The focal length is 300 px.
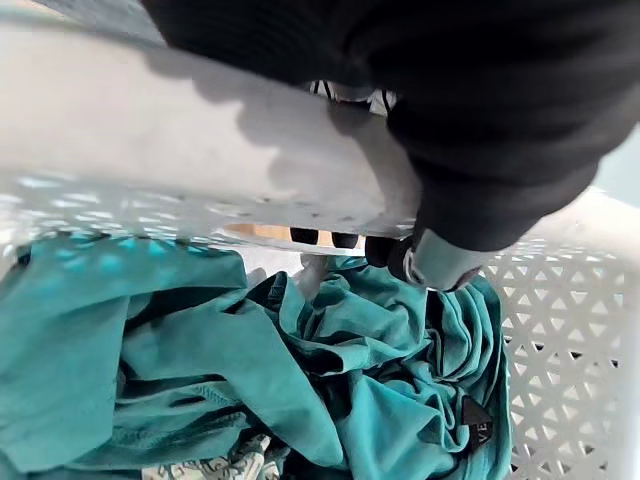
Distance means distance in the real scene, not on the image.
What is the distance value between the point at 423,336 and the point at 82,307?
0.585ft

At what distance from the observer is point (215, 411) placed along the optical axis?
13.9 cm

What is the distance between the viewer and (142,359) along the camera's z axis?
0.419 ft

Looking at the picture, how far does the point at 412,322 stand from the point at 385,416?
63 millimetres

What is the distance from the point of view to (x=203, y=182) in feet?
0.200

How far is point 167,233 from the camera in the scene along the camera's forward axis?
0.119 m

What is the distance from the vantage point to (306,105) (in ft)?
0.205

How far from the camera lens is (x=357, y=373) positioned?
160mm

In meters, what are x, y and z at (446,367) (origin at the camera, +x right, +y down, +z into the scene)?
(0.078, 0.078, 0.196)

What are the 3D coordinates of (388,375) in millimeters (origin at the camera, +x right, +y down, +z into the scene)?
(39, 80, 188)

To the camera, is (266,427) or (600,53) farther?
(266,427)

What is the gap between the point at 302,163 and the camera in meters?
0.064

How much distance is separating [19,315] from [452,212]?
5.46 inches

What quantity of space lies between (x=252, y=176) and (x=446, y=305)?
6.97 inches

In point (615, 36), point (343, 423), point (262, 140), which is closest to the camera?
point (615, 36)

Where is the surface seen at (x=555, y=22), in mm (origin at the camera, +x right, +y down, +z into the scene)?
(27, -26, 35)

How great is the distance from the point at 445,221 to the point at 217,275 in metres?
0.116

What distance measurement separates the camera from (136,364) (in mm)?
127

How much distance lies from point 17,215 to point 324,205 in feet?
0.312

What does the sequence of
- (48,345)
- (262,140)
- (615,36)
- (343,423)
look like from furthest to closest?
(343,423) → (48,345) → (262,140) → (615,36)

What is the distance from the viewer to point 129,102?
5.1 centimetres

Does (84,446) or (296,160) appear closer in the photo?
(296,160)
